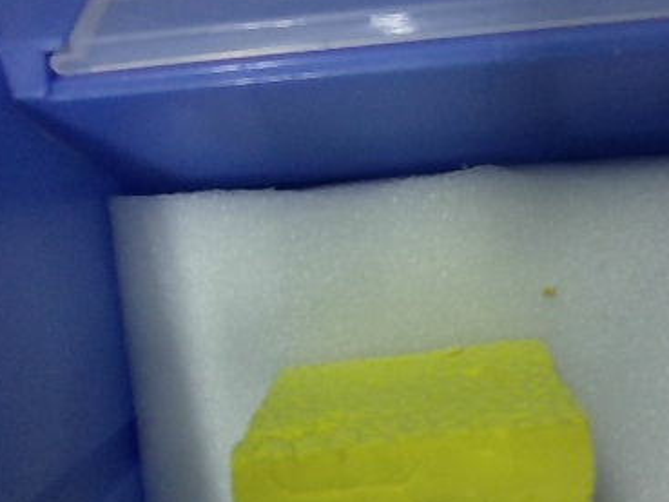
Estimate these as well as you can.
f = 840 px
- what is distance of pixel (22, 376) to the camera
- 15.6cm, roughly.
- Pixel (570, 140) is less than 27cm from camera, true? (Y/N)
- Y
- Find the depth of pixel (62, 51).
- About 15.7cm from the camera.
- ok so pixel (91, 348) and pixel (561, 394), which one is further away from the camera in this shot
- Pixel (91, 348) is deeper.
- the camera and pixel (24, 319) more than 30cm apart? (Y/N)
- N
- I need to know if pixel (260, 9) is closer than 20cm to the camera. (Y/N)
- Y
- Measure the straight-line distance from pixel (570, 140) to pixel (561, 394).
- Close to 6.1cm.
